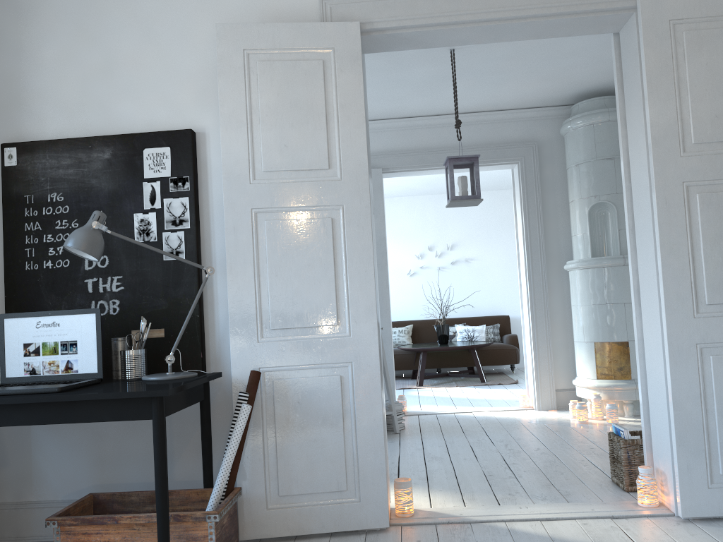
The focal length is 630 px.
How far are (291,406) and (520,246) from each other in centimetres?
384

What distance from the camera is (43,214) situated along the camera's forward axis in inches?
118

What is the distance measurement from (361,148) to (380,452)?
1388 millimetres

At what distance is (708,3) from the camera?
281 cm

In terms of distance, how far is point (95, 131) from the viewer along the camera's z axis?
306cm

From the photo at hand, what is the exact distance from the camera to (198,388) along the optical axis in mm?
2655

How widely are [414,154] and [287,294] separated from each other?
3483mm

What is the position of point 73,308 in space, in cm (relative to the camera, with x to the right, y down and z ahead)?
(-136, 12, 297)

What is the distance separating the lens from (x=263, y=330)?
2.81 m

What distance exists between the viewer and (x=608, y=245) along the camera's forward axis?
5394 millimetres

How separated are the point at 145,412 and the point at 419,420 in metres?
3.78

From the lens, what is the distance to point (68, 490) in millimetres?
2988

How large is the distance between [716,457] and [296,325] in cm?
193

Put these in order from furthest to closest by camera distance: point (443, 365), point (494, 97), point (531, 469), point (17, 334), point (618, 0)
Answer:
point (443, 365) > point (494, 97) > point (531, 469) > point (618, 0) > point (17, 334)

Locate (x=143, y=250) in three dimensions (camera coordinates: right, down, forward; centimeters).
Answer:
(-103, -15, 296)

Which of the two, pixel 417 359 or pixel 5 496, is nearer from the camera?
pixel 5 496

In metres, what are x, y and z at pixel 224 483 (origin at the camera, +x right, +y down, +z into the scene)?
(-0.55, 0.80, 2.51)

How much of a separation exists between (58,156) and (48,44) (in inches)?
23.1

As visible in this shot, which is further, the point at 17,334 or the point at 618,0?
the point at 618,0

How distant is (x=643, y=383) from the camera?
310 centimetres

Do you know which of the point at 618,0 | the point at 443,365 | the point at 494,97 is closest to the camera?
the point at 618,0

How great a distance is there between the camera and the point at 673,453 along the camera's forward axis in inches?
111

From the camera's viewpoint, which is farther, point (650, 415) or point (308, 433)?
point (650, 415)
